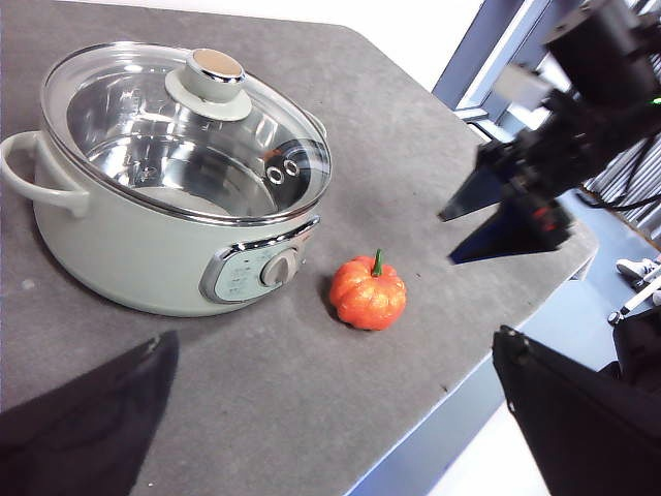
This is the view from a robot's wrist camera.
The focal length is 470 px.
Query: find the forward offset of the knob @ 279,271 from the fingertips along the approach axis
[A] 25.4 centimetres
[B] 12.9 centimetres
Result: A
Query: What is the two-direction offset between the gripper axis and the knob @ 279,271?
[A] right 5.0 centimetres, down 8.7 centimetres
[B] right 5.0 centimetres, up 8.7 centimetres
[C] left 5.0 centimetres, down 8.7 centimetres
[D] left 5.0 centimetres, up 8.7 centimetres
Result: C
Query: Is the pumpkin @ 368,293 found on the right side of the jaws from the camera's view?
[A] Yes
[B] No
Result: A
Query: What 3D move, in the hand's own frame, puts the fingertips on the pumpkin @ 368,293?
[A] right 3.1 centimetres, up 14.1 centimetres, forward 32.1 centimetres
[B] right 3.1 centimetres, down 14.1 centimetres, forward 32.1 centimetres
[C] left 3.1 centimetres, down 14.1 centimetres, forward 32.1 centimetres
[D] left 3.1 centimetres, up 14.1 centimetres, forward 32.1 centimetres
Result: B
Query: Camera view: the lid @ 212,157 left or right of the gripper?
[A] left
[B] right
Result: A
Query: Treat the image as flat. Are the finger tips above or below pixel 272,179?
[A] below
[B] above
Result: A
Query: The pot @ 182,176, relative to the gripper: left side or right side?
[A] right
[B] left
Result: B
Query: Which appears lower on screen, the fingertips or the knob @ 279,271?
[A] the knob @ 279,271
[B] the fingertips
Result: B
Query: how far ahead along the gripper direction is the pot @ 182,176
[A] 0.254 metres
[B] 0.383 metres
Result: B
